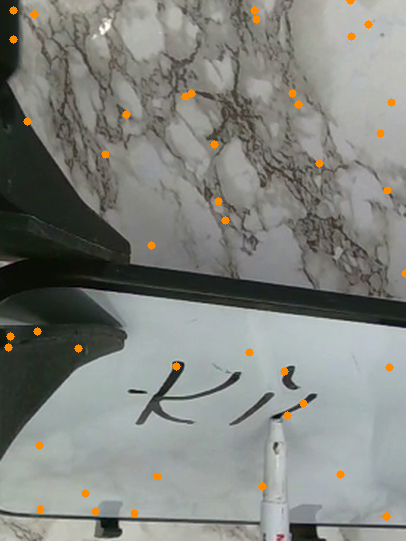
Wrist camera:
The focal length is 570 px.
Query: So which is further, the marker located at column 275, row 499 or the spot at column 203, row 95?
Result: spot at column 203, row 95
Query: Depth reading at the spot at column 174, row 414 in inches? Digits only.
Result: 7.7
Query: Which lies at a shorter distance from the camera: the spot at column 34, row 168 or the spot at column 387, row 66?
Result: spot at column 34, row 168
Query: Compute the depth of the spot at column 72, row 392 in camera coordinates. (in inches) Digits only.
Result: 7.0
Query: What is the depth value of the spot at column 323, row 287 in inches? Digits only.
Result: 14.7
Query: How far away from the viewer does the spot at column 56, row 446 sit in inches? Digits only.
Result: 8.6
